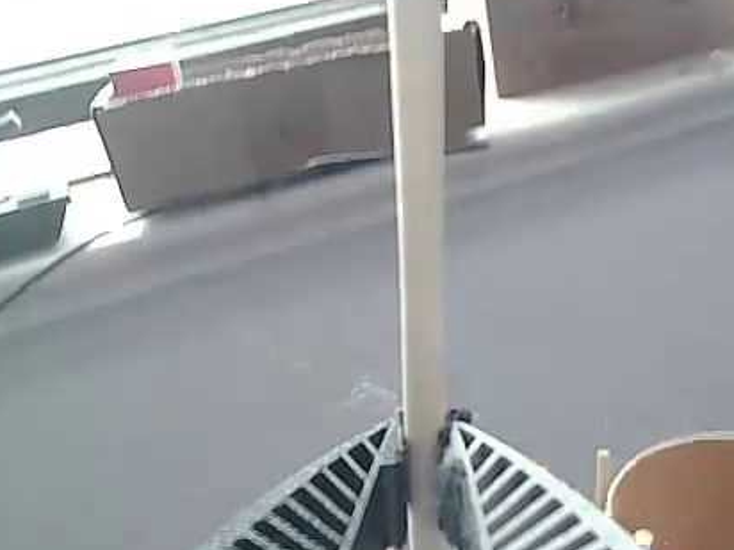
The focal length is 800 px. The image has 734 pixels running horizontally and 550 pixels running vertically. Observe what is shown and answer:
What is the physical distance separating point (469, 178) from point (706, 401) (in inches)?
10.21

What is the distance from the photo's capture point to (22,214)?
380mm

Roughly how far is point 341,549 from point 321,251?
0.330 meters

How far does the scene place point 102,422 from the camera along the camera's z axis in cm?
42.5

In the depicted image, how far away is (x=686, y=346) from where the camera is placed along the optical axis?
520 millimetres

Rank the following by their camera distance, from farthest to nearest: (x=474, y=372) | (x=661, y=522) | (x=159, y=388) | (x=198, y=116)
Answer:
(x=474, y=372), (x=159, y=388), (x=198, y=116), (x=661, y=522)

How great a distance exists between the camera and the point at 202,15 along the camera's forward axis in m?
0.741

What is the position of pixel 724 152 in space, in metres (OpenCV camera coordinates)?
(0.219, -0.076, 0.482)

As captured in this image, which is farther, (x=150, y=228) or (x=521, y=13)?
(x=521, y=13)

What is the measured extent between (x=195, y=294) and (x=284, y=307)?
0.152 feet

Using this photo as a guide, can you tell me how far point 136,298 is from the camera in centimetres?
40.3

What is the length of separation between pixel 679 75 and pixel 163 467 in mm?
370

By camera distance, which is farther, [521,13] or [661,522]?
[521,13]

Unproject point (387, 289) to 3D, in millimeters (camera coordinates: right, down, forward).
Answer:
(11, 8, 447)

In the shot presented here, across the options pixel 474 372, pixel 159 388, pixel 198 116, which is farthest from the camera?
pixel 474 372

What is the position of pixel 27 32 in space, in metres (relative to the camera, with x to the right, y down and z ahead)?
(-0.277, -0.198, 0.701)

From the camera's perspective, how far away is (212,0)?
73.7cm

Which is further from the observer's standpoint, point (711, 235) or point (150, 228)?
point (711, 235)

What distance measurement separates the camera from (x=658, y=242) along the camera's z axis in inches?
19.30

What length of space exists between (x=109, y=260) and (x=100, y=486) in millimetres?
133

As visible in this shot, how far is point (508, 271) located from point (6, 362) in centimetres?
26.7

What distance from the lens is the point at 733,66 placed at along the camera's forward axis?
0.468m

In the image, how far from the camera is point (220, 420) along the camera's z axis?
1.453 feet
